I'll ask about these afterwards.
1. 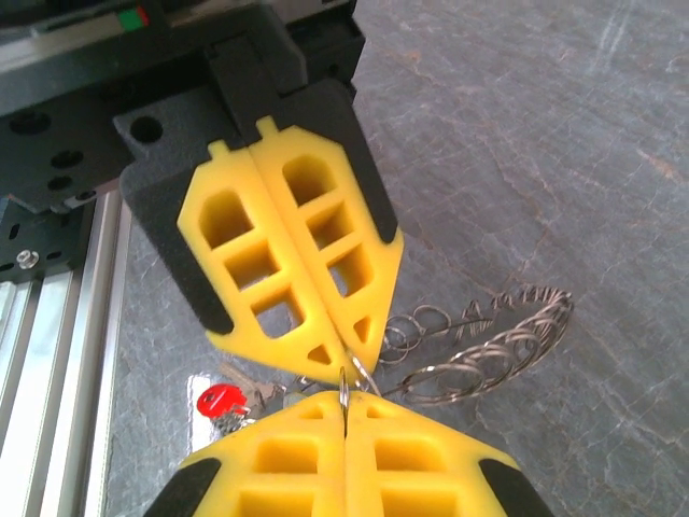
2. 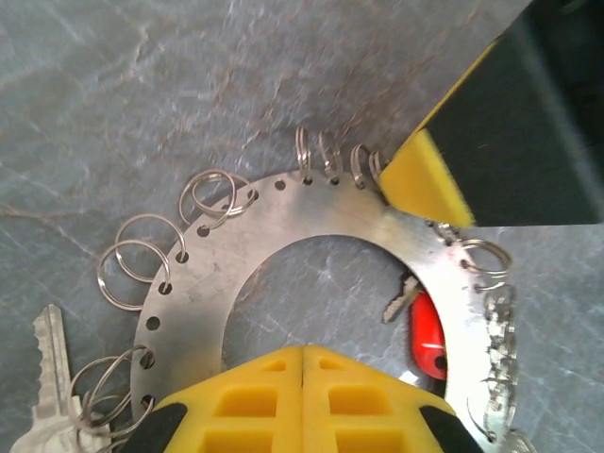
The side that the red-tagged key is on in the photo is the right.
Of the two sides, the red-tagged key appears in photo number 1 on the left.
